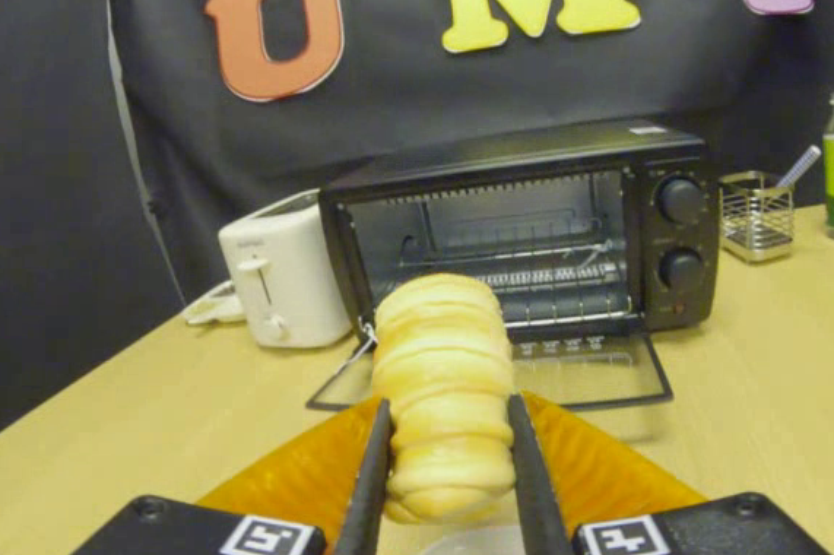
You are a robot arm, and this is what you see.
If this photo were turned upside down, would the round knob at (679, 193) show up to the right or left of the white pop-up toaster? Answer: left
A person faces the camera. To push the round knob toward the white pop-up toaster, which way should they slide it, their right or left? Answer: right
